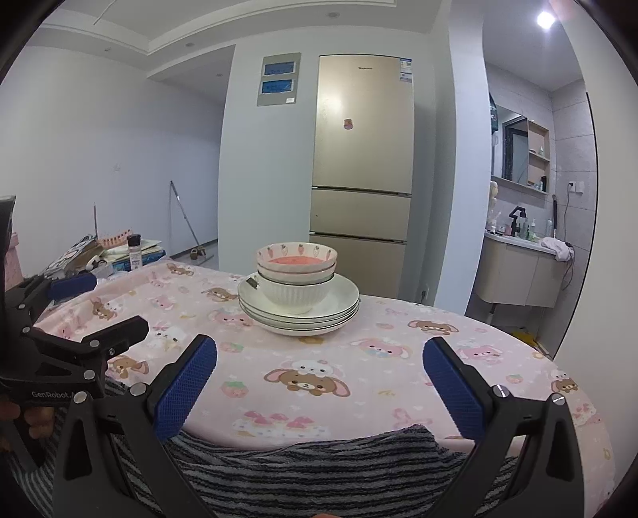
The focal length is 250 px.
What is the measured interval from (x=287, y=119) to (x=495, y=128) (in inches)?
59.05

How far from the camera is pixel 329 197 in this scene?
1255mm

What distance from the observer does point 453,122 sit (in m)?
1.08

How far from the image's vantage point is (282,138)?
1698 millimetres

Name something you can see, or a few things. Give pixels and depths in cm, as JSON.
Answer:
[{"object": "grey striped towel", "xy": [319, 470], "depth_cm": 11.6}, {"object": "gold fridge", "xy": [363, 159], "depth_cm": 116.1}, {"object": "pink cartoon tablecloth", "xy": [359, 375], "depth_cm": 28.1}, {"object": "spice bottle", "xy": [134, 249], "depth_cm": 50.7}, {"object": "ribbed white bowl", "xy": [293, 295], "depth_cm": 34.1}]

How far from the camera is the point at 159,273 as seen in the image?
0.54m

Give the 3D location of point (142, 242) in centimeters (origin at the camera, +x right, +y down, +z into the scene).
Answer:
(-55.8, -7.3, 63.0)

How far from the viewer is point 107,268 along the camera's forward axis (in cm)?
43.3

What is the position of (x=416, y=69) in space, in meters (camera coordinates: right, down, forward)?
(0.766, -1.523, 1.328)

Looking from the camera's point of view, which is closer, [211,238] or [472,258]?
[472,258]

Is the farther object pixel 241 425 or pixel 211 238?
pixel 211 238

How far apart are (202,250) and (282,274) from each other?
11.188ft

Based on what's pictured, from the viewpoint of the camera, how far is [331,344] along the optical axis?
34.7 cm

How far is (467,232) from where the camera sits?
1.21 m

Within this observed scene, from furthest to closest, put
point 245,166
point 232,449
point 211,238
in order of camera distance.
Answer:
point 211,238 > point 245,166 > point 232,449

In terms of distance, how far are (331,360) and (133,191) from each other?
116.06 inches

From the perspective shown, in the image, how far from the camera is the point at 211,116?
3.05m

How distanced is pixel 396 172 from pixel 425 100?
0.91 meters
